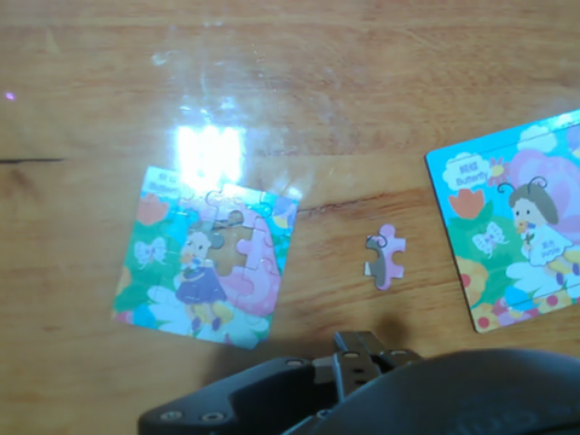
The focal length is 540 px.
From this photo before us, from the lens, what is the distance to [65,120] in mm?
413

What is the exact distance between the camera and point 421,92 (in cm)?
44.6

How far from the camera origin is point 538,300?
0.448m

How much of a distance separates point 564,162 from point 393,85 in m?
0.152

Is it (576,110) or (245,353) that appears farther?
(576,110)

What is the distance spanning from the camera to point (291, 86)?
0.435m

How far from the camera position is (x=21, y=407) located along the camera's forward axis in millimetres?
402

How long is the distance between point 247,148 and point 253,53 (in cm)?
7.5

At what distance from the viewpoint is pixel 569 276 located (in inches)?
17.78

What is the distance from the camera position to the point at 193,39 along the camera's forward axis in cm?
42.8

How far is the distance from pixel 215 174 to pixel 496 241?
0.229m

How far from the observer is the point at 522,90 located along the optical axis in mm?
456

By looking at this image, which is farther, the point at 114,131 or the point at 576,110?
the point at 576,110

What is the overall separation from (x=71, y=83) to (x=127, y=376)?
22.8 centimetres

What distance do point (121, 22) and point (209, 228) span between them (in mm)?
175

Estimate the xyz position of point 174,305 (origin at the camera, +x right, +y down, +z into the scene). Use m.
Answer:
(-0.088, 0.067, 0.414)

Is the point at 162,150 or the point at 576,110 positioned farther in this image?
the point at 576,110

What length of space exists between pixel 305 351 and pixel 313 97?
200 millimetres

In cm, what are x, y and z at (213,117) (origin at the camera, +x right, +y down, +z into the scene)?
(-6.0, -7.8, 42.6)

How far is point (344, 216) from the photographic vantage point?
43.5 cm

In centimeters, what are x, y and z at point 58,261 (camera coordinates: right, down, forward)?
(-17.6, 3.4, 40.9)
